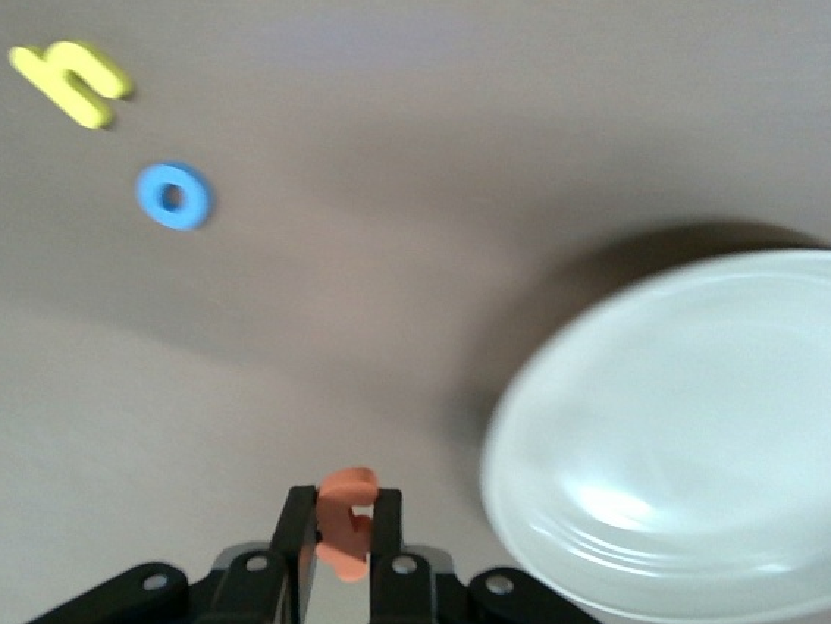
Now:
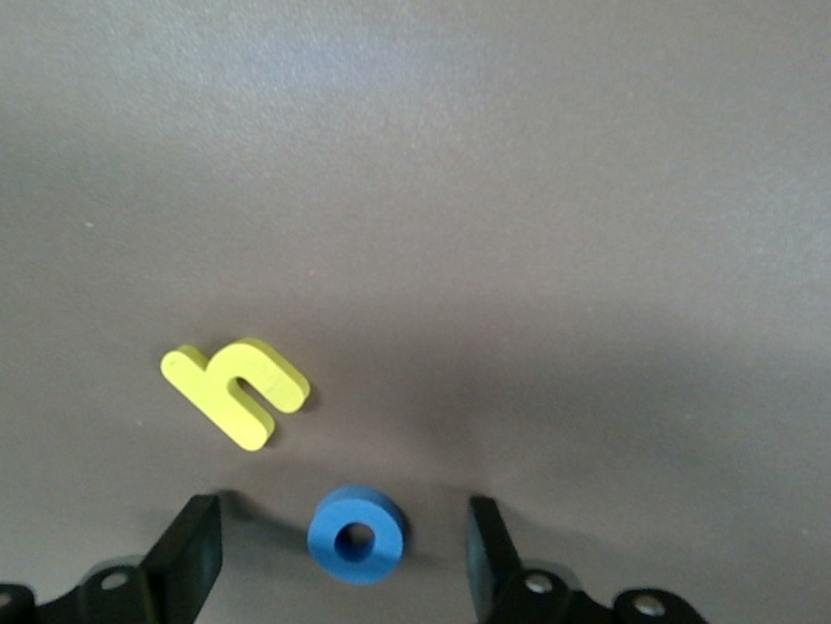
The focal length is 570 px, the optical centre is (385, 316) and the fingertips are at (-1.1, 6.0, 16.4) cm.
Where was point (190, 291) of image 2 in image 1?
[28, 0]
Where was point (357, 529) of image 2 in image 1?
[174, 190]
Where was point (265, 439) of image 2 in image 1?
[98, 120]
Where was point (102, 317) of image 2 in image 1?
out of view
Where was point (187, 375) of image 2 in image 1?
[30, 65]
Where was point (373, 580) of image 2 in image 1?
[187, 226]
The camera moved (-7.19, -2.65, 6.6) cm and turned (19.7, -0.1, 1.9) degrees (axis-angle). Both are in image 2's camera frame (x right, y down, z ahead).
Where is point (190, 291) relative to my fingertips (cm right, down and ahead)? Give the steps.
In image 1: (28, 0)
Lens distortion: small
With the camera's turn undone = (28, 0) rotated by (-19.7, 0.1, -1.9) degrees = (63, 233)
Shift in x = 63 - 190 = -127 px
Pixels from centre = 63 - 385 = -322 px
Depth = (focal length * move right - pixels from centre * move ahead) / shift = (570 * (-7.19) - (-322) * 6.6) / (-127) = (-4098.3 - (-2125.2)) / (-127) = -1973.1 / (-127) = 15.5 cm
Right of the camera = (x - centre x) * depth / focal length = (190 - 385) * 15.5 / 570 = -5.3 cm
Down from the camera = (y - centre y) * depth / focal length = (291 - 316) * 15.5 / 570 = -0.7 cm
Offset = (right, down, depth) - fingertips = (-5.3, -0.7, 15.5) - (-1.1, 6.0, 16.4) = (-4.2, -6.7, -0.9) cm
Would the fingertips close on that exact spot? no
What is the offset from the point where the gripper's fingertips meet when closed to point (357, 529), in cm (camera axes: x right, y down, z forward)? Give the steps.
In image 1: (174, 190)
Lens distortion: small
With the camera's turn undone = (174, 190) rotated by (-19.7, 0.1, -1.9) degrees = (177, 395)
Shift in x = 177 - 357 = -180 px
Pixels from centre = 177 - 385 = -208 px
Depth = (focal length * move right - pixels from centre * move ahead) / shift = (570 * (-7.19) - (-208) * 6.6) / (-180) = (-4098.3 - (-1372.8)) / (-180) = -2725.5 / (-180) = 15.1 cm
Right of the camera = (x - centre x) * depth / focal length = (357 - 385) * 15.1 / 570 = -0.7 cm
Down from the camera = (y - centre y) * depth / focal length = (529 - 316) * 15.1 / 570 = 5.6 cm
Offset = (right, down, depth) - fingertips = (-0.7, 5.6, 15.1) - (-1.1, 6.0, 16.4) = (0.4, -0.4, -1.3) cm
Would the fingertips close on that exact spot? yes
